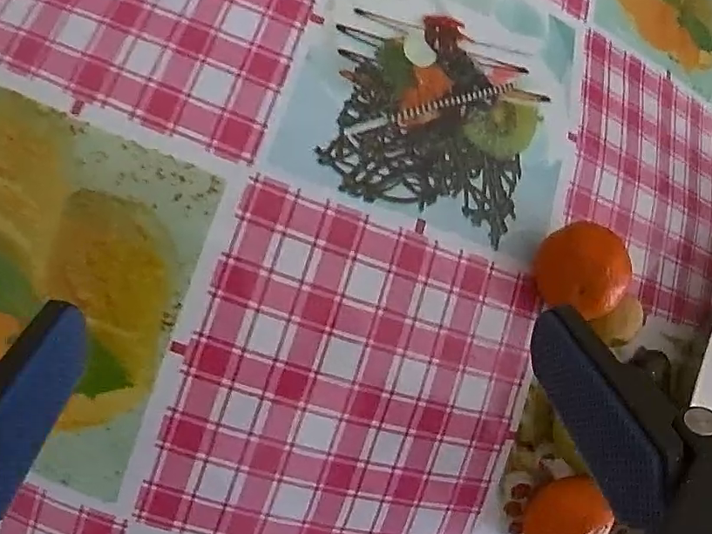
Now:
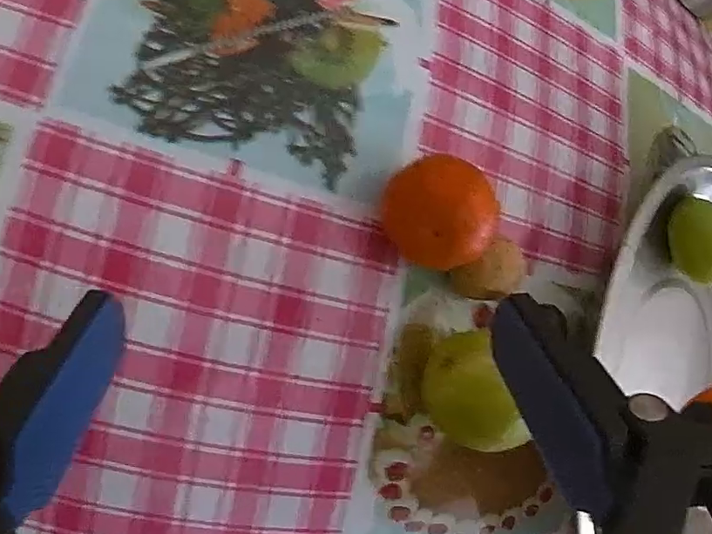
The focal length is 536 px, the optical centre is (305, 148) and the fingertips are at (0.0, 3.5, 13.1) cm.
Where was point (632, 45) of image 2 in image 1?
out of view
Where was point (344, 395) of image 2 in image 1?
[488, 424]
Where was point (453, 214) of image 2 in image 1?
[597, 274]
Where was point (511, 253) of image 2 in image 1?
[635, 308]
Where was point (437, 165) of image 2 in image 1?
[584, 231]
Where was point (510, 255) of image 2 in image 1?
[634, 309]
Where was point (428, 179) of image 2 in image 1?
[577, 243]
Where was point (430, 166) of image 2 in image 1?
[578, 232]
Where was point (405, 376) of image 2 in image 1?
[538, 410]
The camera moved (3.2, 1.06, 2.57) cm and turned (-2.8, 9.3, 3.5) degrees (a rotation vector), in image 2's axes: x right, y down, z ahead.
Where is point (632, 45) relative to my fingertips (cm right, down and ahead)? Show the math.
Same point in image 1: out of view, so can't triangulate
Estimated depth: about 25.3 cm
Right of the camera: about 18.1 cm
Down from the camera: about -5.7 cm
From the fingertips = (right, down, depth) - fingertips = (18.1, -5.7, 25.3) - (0.0, 3.5, 13.1) = (18.1, -9.2, 12.2) cm
Between the fingers? no
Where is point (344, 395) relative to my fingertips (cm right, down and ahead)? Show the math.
Same point in image 1: (488, 424)
Lens distortion: too large to triangulate
Estimated depth: about 15.6 cm
Right of the camera: about 1.2 cm
Down from the camera: about 7.8 cm
From the fingertips = (right, down, depth) - fingertips = (1.2, 7.8, 15.6) - (0.0, 3.5, 13.1) = (1.2, 4.3, 2.5) cm
Between the fingers? no
